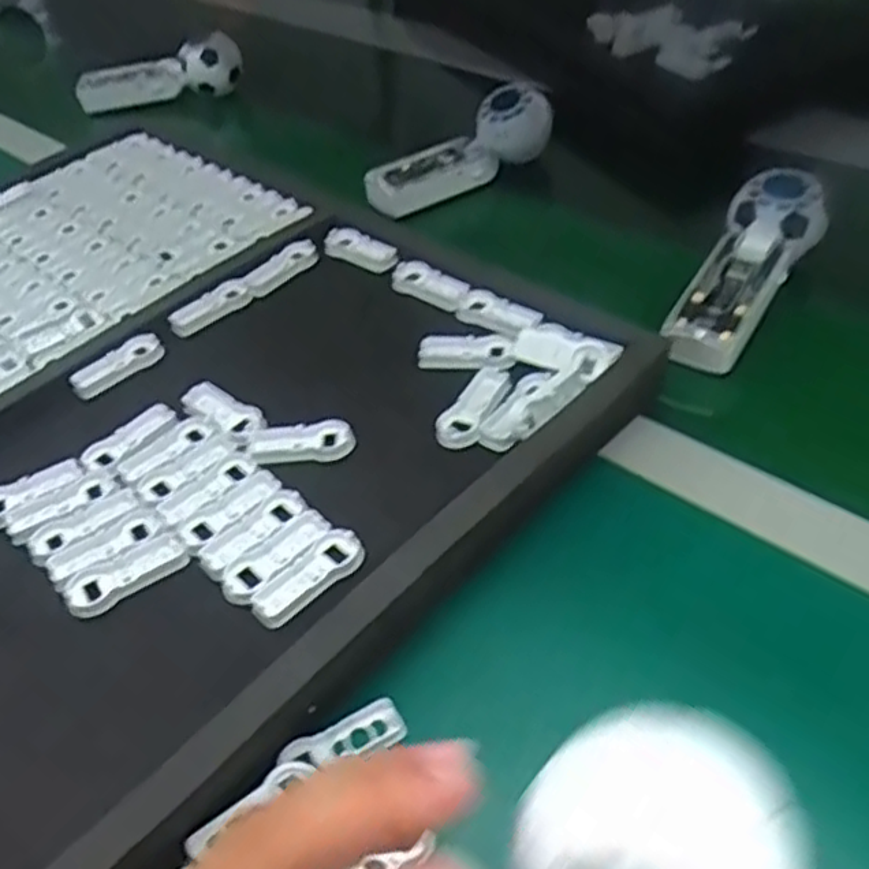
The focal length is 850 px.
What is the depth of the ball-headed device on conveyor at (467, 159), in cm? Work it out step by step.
Edge pixels: (378, 211), (548, 100)
Real size: about 17.4 cm
Size in pixels = sqrt((548 - 378)^2 + (211 - 100)^2) = 203 px
Depth = focal length * real size / size in pixels = 850 * 17.4 / 203 = 72.9 cm
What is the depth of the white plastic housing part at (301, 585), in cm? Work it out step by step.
Edge pixels: (258, 620), (358, 538)
Real size: about 6.1 cm
Size in pixels = sqrt((358 - 258)^2 + (620 - 538)^2) = 129 px
Depth = focal length * real size / size in pixels = 850 * 6.1 / 129 = 40.2 cm
